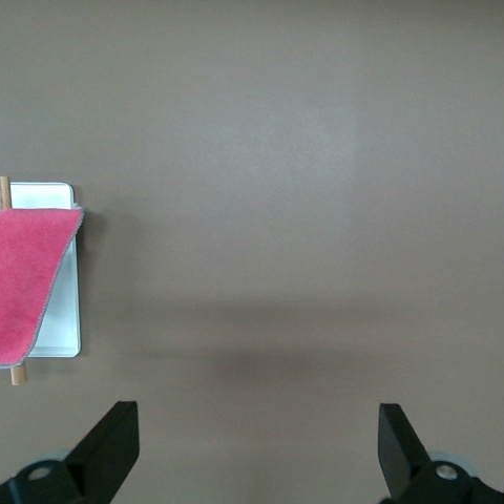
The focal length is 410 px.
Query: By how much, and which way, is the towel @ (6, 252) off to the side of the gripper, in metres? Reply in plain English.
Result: Compared with the fingertips, the towel @ (6, 252) sits off to the side by 0.300 metres left.
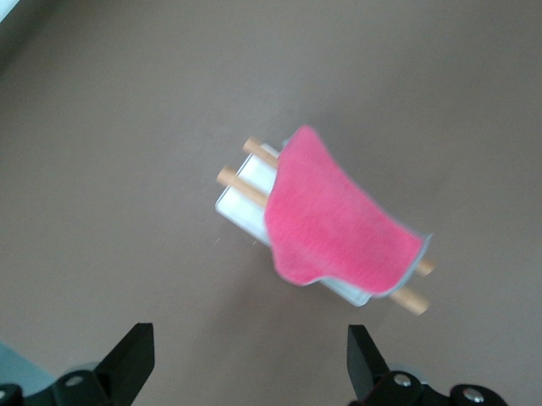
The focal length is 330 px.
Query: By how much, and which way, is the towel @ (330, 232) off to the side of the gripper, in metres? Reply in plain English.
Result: Compared with the fingertips, the towel @ (330, 232) sits off to the side by 0.063 metres right.
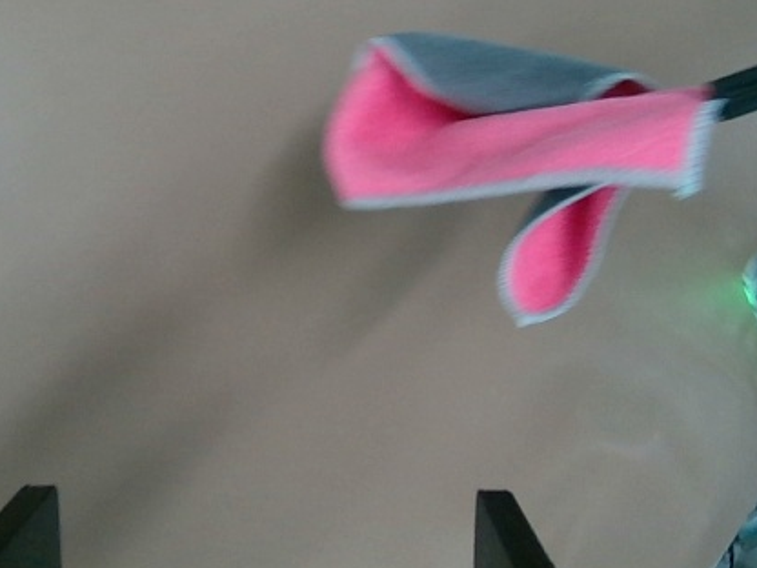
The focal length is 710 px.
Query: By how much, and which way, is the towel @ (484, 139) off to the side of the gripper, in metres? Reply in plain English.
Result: Compared with the fingertips, the towel @ (484, 139) sits off to the side by 0.098 metres right.
